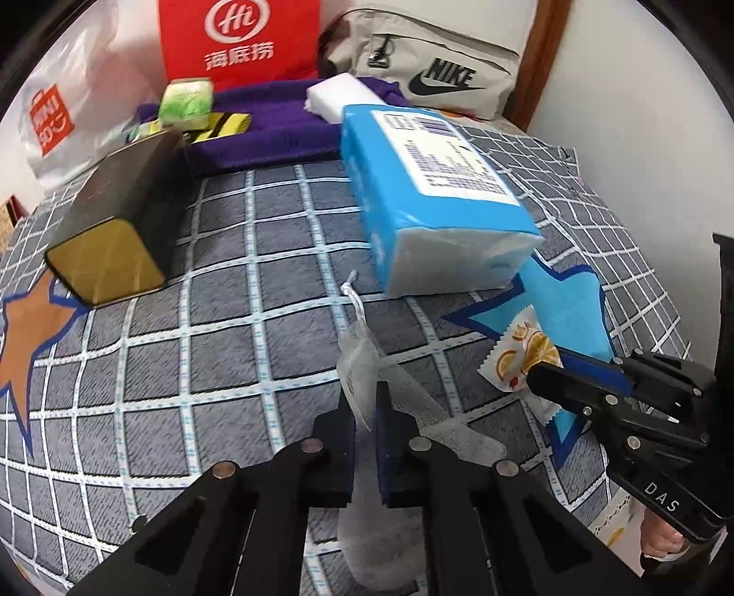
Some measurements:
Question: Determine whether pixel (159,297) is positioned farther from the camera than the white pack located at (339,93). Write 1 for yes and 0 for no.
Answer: 0

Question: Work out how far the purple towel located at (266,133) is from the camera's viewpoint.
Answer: 7.2 inches.

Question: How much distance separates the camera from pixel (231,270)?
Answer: 6.1 inches.

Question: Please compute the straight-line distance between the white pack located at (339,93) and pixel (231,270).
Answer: 8.0 inches.

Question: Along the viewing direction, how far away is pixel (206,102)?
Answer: 7.3 inches.

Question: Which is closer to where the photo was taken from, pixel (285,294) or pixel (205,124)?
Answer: Pixel (285,294).

